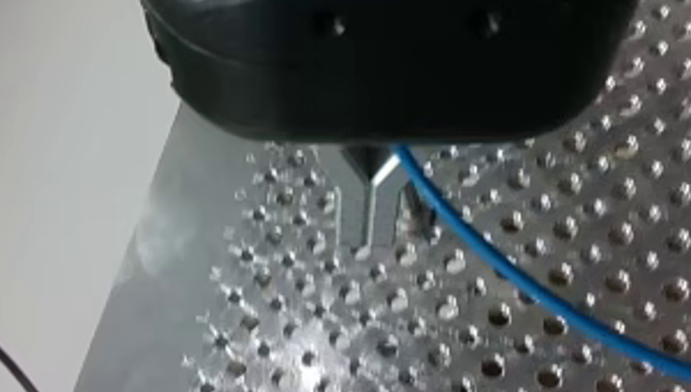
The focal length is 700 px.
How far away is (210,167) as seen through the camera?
336 millimetres

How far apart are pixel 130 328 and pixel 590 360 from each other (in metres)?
0.189

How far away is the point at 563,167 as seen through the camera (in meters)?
0.296

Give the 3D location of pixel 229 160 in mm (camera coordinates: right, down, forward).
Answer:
(-56, -17, 335)

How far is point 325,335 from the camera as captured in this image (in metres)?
0.286

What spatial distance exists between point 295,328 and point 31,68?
129.9 cm

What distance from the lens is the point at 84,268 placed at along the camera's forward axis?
114.8cm

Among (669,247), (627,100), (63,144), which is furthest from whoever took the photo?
(63,144)

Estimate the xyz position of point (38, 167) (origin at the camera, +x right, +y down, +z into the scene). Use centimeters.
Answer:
(-56.7, -5.3, 126.8)

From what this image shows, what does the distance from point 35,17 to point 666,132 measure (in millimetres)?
1449

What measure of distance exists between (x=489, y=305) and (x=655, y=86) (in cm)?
11.8

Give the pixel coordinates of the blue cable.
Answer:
(551, 296)

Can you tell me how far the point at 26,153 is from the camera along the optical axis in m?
1.289

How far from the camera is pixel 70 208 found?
1211 mm

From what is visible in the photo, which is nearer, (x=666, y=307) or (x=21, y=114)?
(x=666, y=307)

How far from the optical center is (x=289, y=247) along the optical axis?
1.008 feet

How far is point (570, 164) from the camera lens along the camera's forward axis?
0.969 ft

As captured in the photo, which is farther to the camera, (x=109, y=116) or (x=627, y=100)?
(x=109, y=116)
